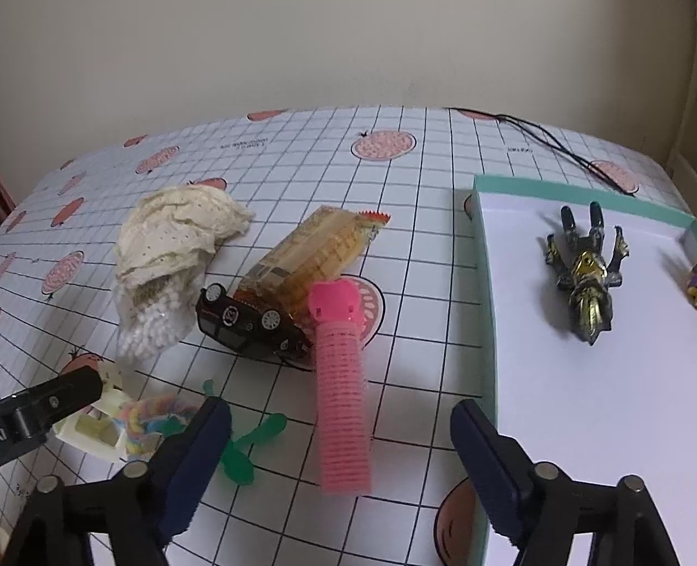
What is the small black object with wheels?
A toy car.

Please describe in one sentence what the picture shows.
Black gripper fingers are seen in front of a table with a white, grid-patterned covering, on which lie assorted small items, with a white surface edged in green to the right.

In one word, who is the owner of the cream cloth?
Unknown

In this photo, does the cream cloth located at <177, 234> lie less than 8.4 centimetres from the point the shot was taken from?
No

